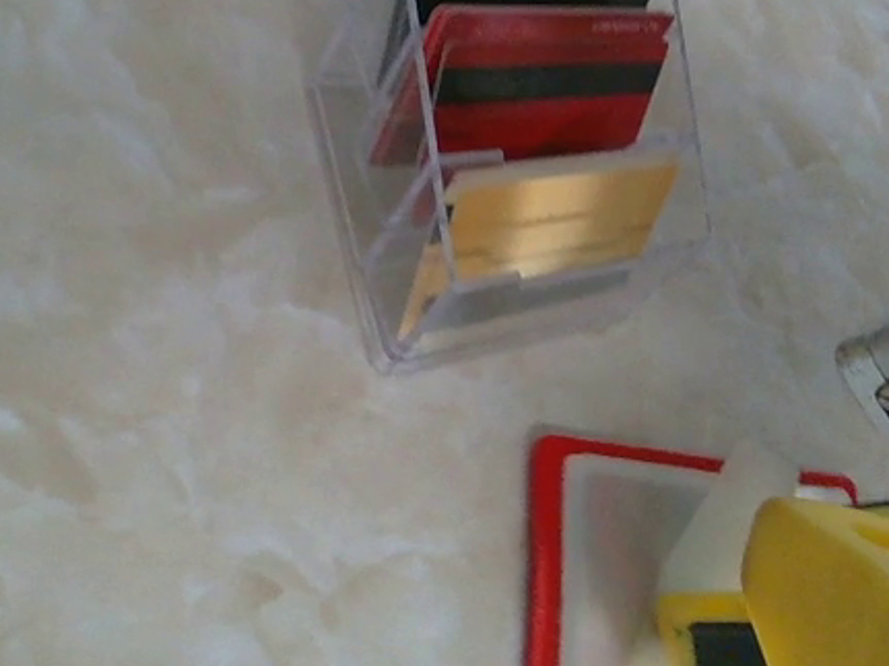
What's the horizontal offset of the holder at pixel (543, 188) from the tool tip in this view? right by 0.06 m
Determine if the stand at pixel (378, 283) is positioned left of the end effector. no
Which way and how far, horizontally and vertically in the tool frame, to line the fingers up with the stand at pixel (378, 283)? right by 0.01 m and down by 0.04 m
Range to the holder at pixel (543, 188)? 0.23 m
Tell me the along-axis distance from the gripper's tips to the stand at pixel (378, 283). 0.14 m
